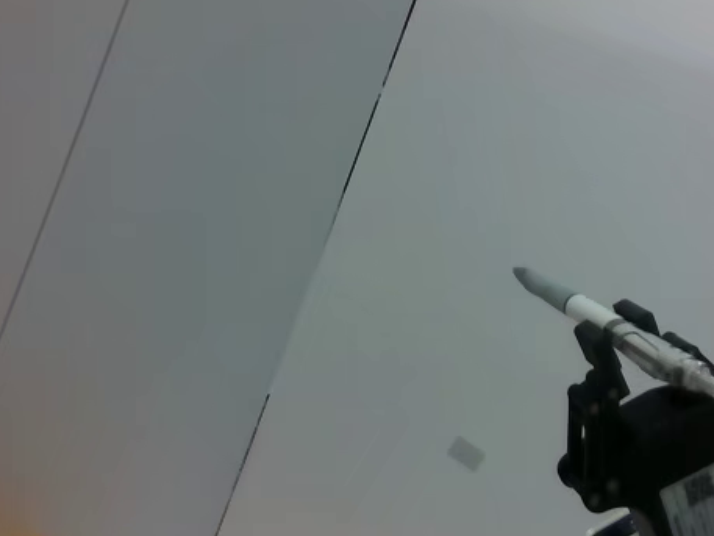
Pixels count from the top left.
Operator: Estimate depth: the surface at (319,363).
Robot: Close to 0.91m.
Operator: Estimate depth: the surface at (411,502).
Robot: Close to 0.87m.
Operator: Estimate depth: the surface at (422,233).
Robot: Close to 0.91m.
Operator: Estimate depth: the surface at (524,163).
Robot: Close to 0.90m.
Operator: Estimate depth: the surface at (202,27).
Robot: Close to 0.63m.
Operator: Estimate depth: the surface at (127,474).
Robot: Close to 0.71m.
